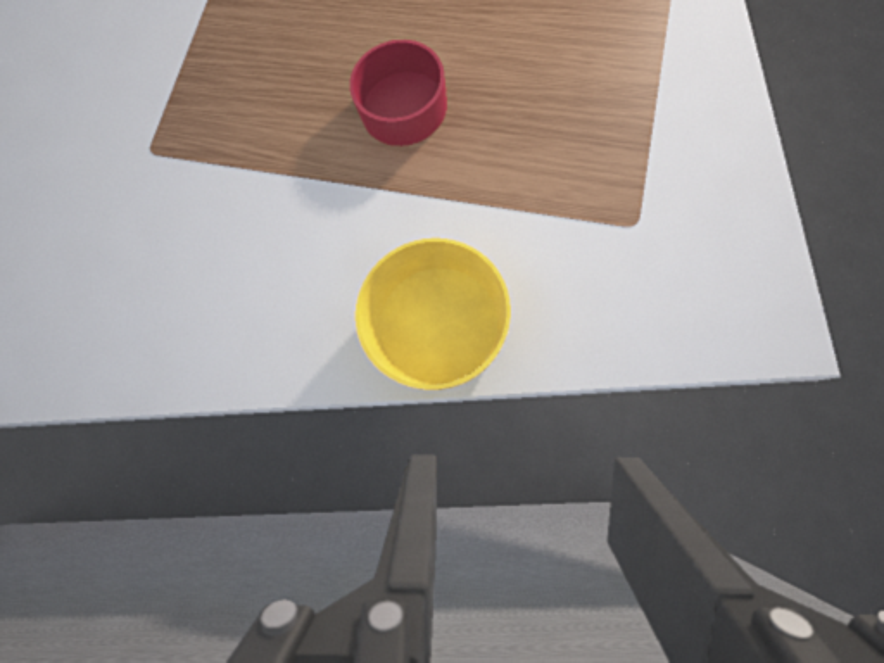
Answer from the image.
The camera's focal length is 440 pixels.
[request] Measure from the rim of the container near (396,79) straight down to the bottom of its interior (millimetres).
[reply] 36
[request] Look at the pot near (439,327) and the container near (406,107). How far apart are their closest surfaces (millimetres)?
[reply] 130
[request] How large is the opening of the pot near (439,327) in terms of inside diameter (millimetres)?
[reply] 120
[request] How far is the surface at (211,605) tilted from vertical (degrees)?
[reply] 0
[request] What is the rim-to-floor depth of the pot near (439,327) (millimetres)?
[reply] 47
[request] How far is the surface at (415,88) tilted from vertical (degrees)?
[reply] 90
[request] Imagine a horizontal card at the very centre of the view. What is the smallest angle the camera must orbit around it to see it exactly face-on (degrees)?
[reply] 14
